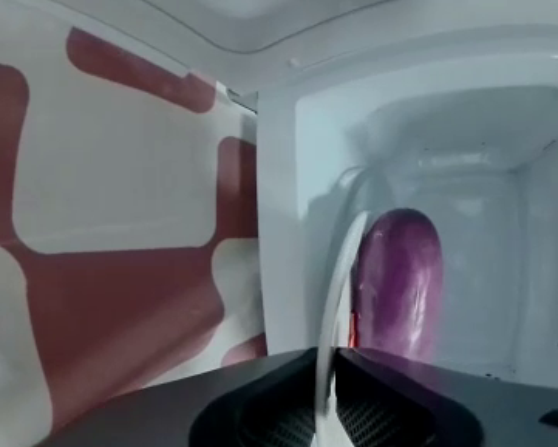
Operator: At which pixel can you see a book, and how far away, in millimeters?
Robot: not in this picture
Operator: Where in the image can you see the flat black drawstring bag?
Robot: no flat black drawstring bag in view
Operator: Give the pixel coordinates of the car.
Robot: not in frame
